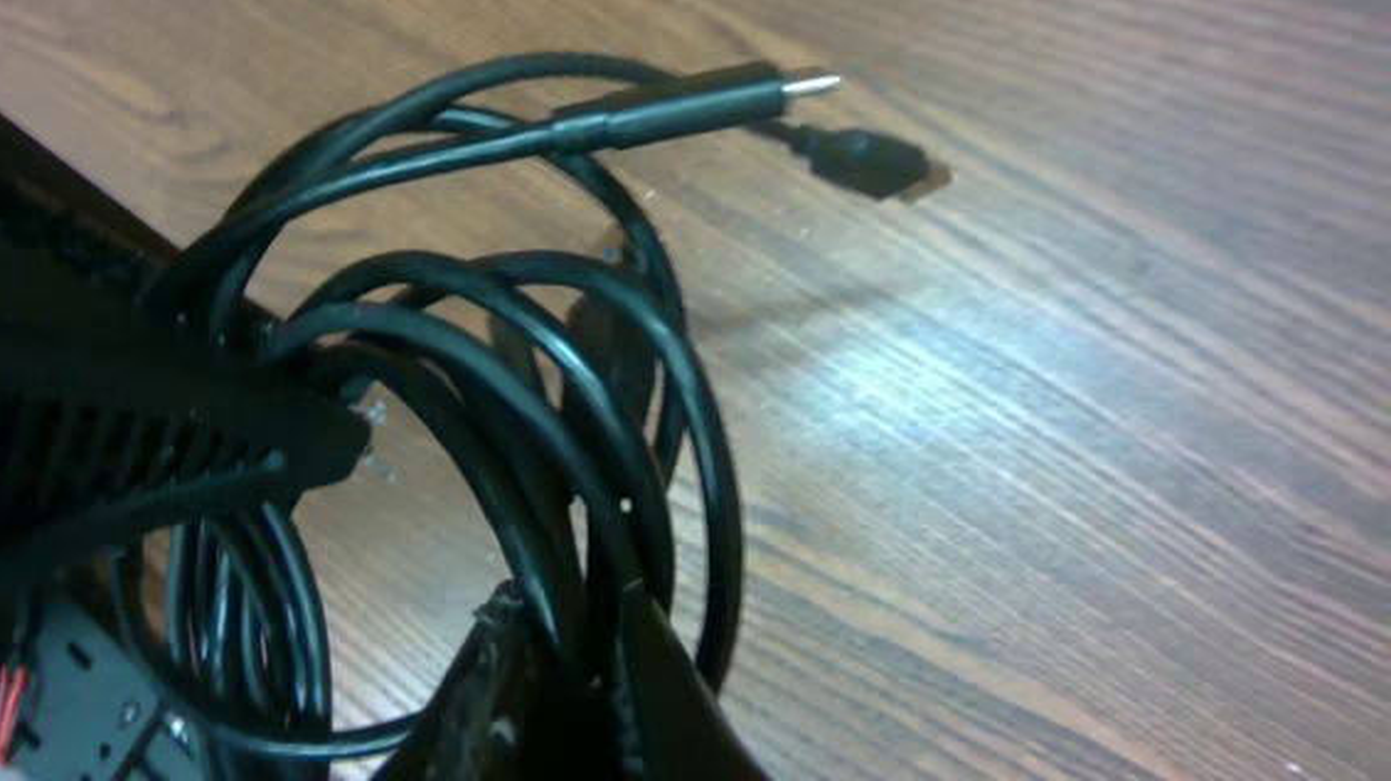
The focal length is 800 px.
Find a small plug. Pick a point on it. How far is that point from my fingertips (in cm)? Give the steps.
Where the fingertips would meet: at (594, 627), depth ≈ 9.5 cm
Small plug: at (867, 163), depth ≈ 30.9 cm
Ahead = object depth − fingertip depth = 30.9 − 9.5 = 21.4 cm
Right of the fingertips ≈ 10.5 cm
Down from the fingertips ≈ -10.1 cm
Straight-line distance = √(ahead² + right² + down²) = √(21.4² + 10.5² + (-10.1)²) = 25.9 cm
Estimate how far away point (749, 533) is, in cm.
30.0
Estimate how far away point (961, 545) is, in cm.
28.1
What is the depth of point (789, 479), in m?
0.300
